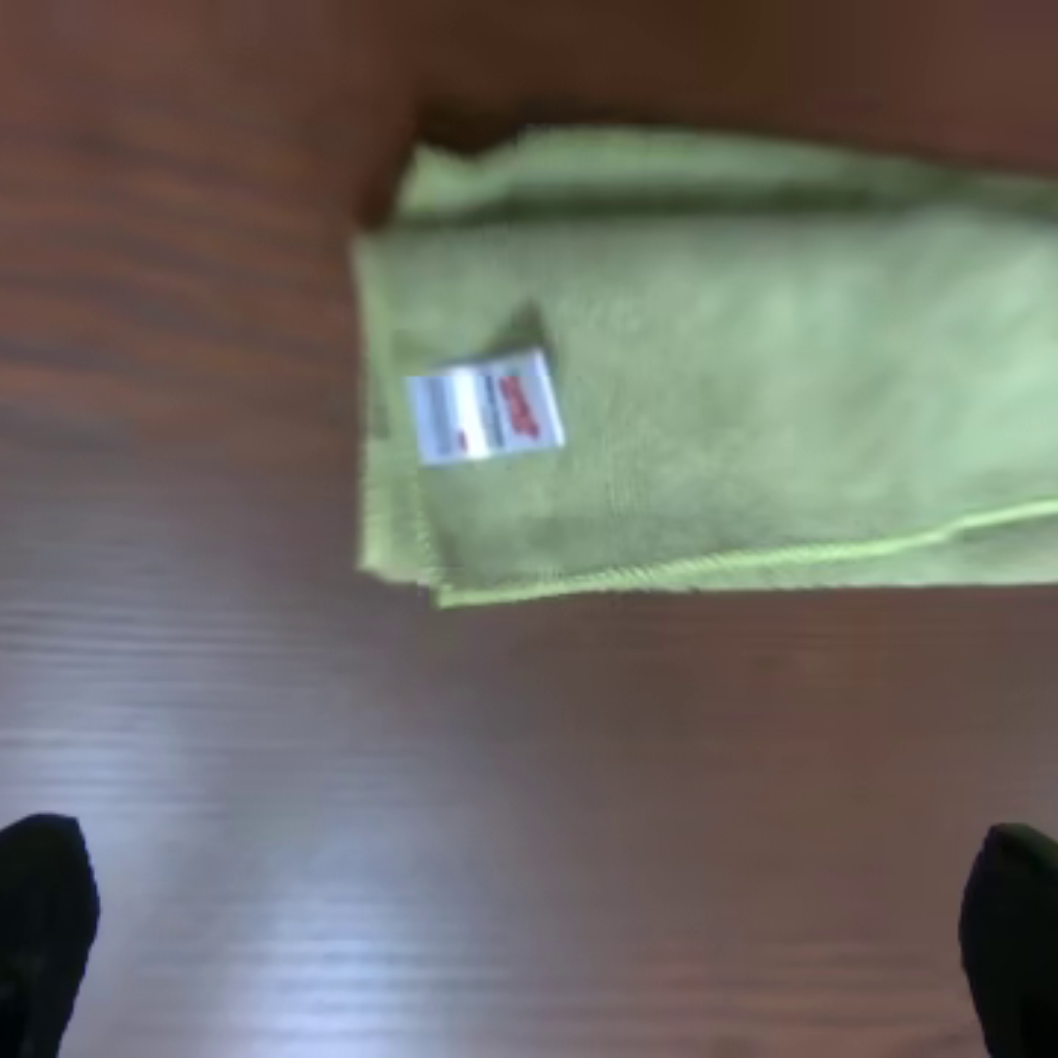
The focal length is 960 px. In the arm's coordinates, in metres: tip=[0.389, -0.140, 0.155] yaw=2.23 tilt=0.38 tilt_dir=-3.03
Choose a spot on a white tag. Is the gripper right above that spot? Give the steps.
White tag: pixel (483, 401)
Spot straight below the gripper: (396, 587)
Gap right in the picture ≈ 0.019 m
Gap up in the picture ≈ 0.046 m
Picture right, in the arm's axes = (cos(yaw), sin(yaw)) = (cos(2.23), sin(2.23)) = (-0.612, 0.790)
Picture up, in the arm's axes = (-sin(yaw), cos(yaw)) = (-0.790, -0.612)
Move = gap right × picture right + gap up × picture up = 0.019 × (-0.612, 0.790) + 0.046 × (-0.790, -0.612) = (-0.048, -0.013) m
Target = tip + move = (0.389, -0.140) + (-0.048, -0.013) = (0.341, -0.153) m
Length of the move = √((-0.048)² + (-0.013)²) = 0.050 m
Lined up (within 0.02 m)? 0.050 ≥ 0.02, so no
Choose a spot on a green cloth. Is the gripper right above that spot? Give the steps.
Green cloth: pixel (927, 371)
Spot straight below the gripper: (396, 587)
Gap right in the picture ≈ 0.141 m
Gap up in the picture ≈ 0.055 m
Picture right, in the arm's axes = (cos(yaw), sin(yaw)) = (cos(2.23), sin(2.23)) = (-0.612, 0.790)
Picture up, in the arm's axes = (-sin(yaw), cos(yaw)) = (-0.790, -0.612)
Move = gap right × picture right + gap up × picture up = 0.141 × (-0.612, 0.790) + 0.055 × (-0.790, -0.612) = (-0.130, 0.078) m
Target = tip + move = (0.389, -0.140) + (-0.130, 0.078) = (0.259, -0.062) m
Length of the move = √((-0.130)² + 0.078²) = 0.152 m
Lined up (within 0.02 m)? 0.152 ≥ 0.02, so no
